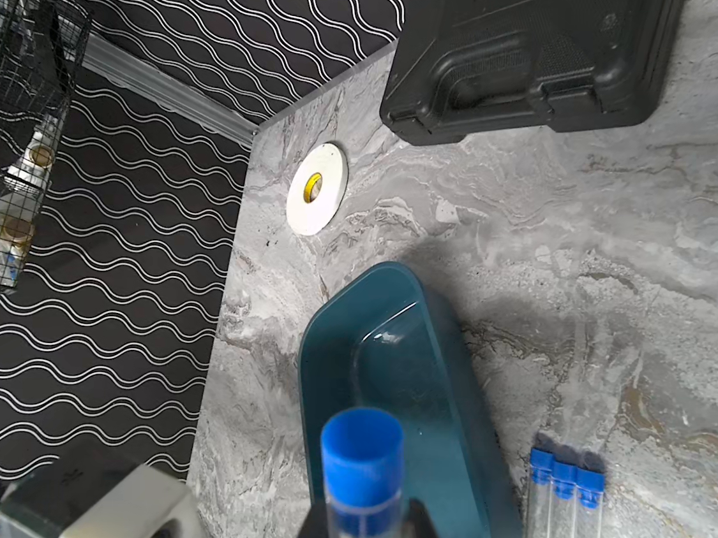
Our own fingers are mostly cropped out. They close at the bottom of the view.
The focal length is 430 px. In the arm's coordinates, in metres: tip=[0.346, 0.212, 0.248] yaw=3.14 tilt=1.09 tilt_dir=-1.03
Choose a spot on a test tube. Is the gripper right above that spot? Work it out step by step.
Test tube: pixel (360, 436)
Going straight down, the gripper lands at: (658, 498)
Gap right in the image ≈ 0.017 m, after correcting for the viewing angle (in raw pixels, the point is left of the landing spot)
Gap up in the image ≈ 0.016 m
Image right, in the arm's axes = (cos(yaw), sin(yaw)) = (cos(3.14), sin(3.14)) = (-1.000, 0.002)
Image up, in the arm's axes = (-sin(yaw), cos(yaw)) = (-0.002, -1.000)
Move = gap right * image right + gap up * image up = 0.017 * (-1.000, 0.002) + 0.016 * (-0.002, -1.000) = (-0.017, -0.016) m
Target = tip + move = (0.346, 0.212) + (-0.017, -0.016) = (0.329, 0.196) m
Length of the move = sqrt((-0.017)^2 + (-0.016)^2) = 0.023 m
Lined up (within 0.02 m)? 0.023 >= 0.02, so no
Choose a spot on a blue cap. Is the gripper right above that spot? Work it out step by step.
Blue cap: pixel (590, 480)
Going straight down, the gripper lands at: (658, 498)
Gap right in the image ≈ -0.032 m
Gap up in the image ≈ 0.008 m
Image right, in the arm's axes = (cos(yaw), sin(yaw)) = (cos(3.14), sin(3.14)) = (-1.000, 0.002)
Image up, in the arm's axes = (-sin(yaw), cos(yaw)) = (-0.002, -1.000)
Move = gap right * image right + gap up * image up = -0.032 * (-1.000, 0.002) + 0.008 * (-0.002, -1.000) = (0.032, -0.008) m
Target = tip + move = (0.346, 0.212) + (0.032, -0.008) = (0.378, 0.204) m
Length of the move = sqrt(0.032^2 + (-0.008)^2) = 0.033 m
Lined up (within 0.02 m)? 0.033 >= 0.02, so no
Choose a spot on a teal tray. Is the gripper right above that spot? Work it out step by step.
Teal tray: pixel (382, 350)
Going straight down, the gripper lands at: (658, 498)
Gap right in the image ≈ -0.215 m
Gap up in the image ≈ 0.120 m
Image right, in the arm's axes = (cos(yaw), sin(yaw)) = (cos(3.14), sin(3.14)) = (-1.000, 0.002)
Image up, in the arm's axes = (-sin(yaw), cos(yaw)) = (-0.002, -1.000)
Move = gap right * image right + gap up * image up = -0.215 * (-1.000, 0.002) + 0.120 * (-0.002, -1.000) = (0.215, -0.120) m
Target = tip + move = (0.346, 0.212) + (0.215, -0.120) = (0.561, 0.092) m
Length of the move = sqrt(0.215^2 + (-0.120)^2) = 0.246 m
Lined up (within 0.02 m)? 0.246 >= 0.02, so no
